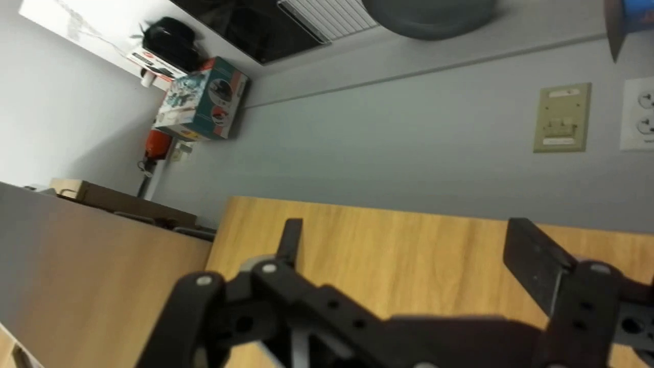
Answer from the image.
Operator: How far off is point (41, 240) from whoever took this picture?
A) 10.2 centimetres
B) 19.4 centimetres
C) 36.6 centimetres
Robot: C)
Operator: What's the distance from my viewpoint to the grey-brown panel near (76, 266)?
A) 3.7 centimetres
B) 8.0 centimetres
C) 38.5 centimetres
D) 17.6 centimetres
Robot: C)
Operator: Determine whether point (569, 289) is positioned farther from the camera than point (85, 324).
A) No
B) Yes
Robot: A)
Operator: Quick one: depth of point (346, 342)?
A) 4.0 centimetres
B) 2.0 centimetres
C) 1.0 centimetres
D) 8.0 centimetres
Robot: D)
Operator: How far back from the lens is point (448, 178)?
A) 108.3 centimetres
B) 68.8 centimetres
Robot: B)
